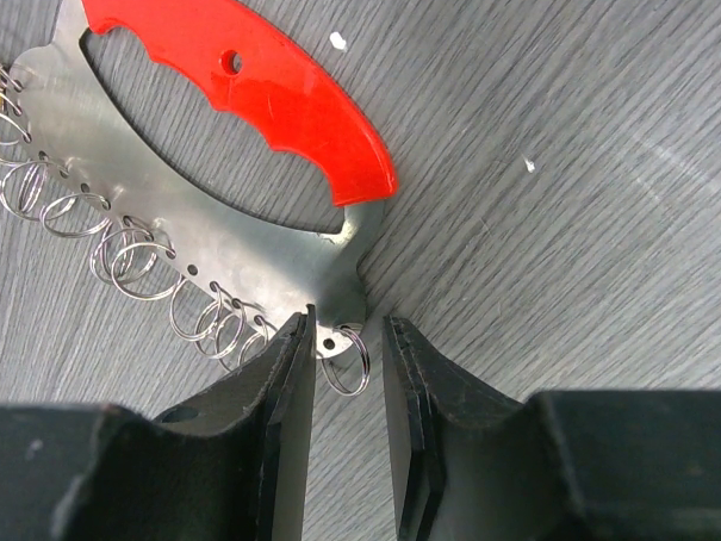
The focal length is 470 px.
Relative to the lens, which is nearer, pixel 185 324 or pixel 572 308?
pixel 572 308

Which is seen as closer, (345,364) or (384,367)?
(384,367)

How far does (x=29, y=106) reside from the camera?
6.56 inches

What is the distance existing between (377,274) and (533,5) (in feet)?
0.271

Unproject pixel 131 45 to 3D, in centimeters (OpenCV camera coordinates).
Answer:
(-7.2, -7.1, 14.7)

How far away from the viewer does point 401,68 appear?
12.5 cm

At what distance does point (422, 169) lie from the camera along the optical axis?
0.433 ft

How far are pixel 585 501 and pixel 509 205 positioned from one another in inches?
4.18

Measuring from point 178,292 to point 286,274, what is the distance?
49 millimetres

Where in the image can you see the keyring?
(365, 361)

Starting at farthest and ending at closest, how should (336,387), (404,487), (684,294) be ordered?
(336,387) → (684,294) → (404,487)

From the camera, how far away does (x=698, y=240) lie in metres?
0.116

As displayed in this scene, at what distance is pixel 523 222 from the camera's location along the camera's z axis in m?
0.128

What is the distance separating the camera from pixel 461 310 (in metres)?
0.143

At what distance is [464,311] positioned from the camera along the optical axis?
0.468ft

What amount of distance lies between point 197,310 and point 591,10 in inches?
6.05

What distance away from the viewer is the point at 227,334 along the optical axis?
0.175 metres

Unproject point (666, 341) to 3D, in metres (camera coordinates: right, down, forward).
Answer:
(0.084, 0.019, 0.127)
